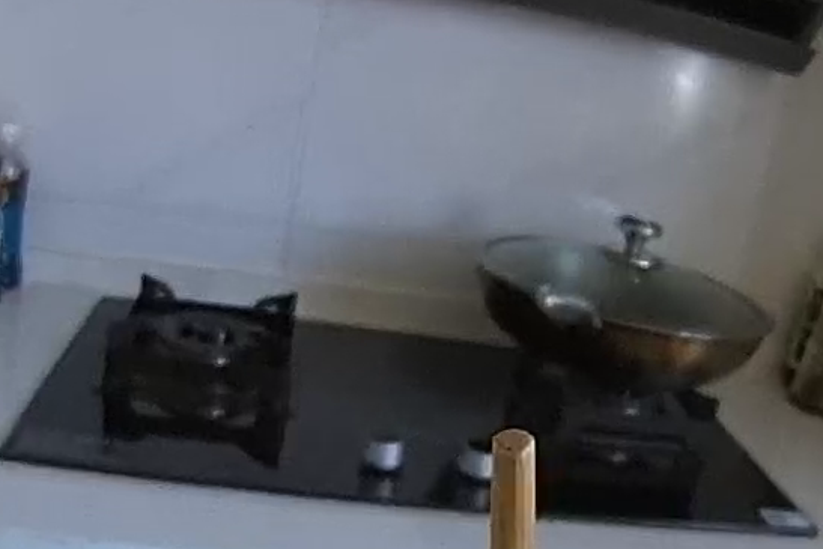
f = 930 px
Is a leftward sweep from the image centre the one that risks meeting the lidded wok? no
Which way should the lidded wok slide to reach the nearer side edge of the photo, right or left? right
